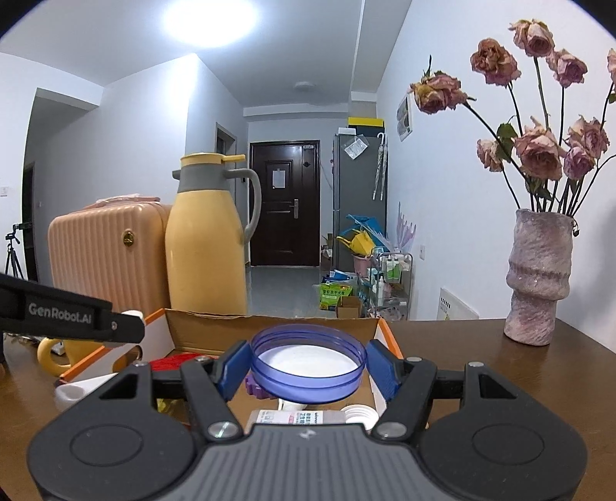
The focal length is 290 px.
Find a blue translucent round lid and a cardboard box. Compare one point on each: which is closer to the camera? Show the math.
Blue translucent round lid: pixel (300, 362), depth ≈ 14.3 cm
Cardboard box: pixel (349, 306), depth ≈ 215.8 cm
Comparison: 14.3 < 215.8
Closer to the camera: blue translucent round lid
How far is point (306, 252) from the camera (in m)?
4.716
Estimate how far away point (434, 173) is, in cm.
148.8
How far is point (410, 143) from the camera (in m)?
1.870
